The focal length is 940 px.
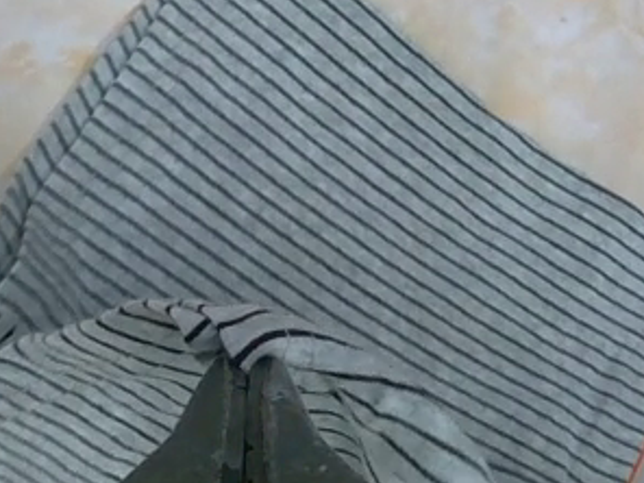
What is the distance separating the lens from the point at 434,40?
322 millimetres

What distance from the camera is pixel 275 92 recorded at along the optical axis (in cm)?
29.7

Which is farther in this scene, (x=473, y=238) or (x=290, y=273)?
(x=473, y=238)

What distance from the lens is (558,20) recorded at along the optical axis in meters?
0.34

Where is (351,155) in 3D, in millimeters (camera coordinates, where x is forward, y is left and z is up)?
(309, -9, 28)

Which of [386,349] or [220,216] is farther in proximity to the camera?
[386,349]

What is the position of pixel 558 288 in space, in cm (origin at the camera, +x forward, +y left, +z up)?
(34.1, -8.3, -1.7)

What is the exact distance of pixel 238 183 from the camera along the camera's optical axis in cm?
29.3

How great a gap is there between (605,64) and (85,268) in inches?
7.98

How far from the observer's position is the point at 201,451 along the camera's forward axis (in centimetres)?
10.5

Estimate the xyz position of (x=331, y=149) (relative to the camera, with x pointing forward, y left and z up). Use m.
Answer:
(0.306, -0.002, 0.030)

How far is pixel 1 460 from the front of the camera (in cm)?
22.9

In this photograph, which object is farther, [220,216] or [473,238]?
[473,238]

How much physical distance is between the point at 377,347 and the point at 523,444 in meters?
0.07

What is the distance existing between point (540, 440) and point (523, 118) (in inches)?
4.49

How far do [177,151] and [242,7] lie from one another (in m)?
0.05

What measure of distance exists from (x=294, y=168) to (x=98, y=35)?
0.07 m

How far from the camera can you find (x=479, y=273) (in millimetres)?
329

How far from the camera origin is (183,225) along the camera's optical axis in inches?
11.19

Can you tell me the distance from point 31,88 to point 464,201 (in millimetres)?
148

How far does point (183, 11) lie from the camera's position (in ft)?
0.93
